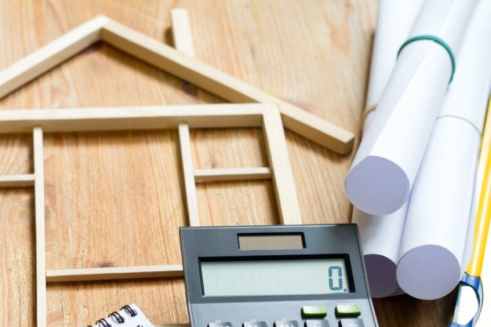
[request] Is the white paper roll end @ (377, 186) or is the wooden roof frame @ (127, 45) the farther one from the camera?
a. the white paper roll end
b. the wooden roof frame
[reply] b
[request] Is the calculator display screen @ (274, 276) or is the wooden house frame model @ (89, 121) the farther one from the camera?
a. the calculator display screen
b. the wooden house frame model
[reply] b
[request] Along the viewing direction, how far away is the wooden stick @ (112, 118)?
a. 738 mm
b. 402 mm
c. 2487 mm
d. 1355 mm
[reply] a
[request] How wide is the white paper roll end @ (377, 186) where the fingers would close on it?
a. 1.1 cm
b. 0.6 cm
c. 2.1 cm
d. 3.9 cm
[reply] d
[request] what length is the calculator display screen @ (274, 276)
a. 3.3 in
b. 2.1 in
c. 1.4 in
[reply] a
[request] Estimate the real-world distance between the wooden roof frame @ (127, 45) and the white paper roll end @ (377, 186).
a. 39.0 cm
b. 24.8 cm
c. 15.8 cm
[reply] b
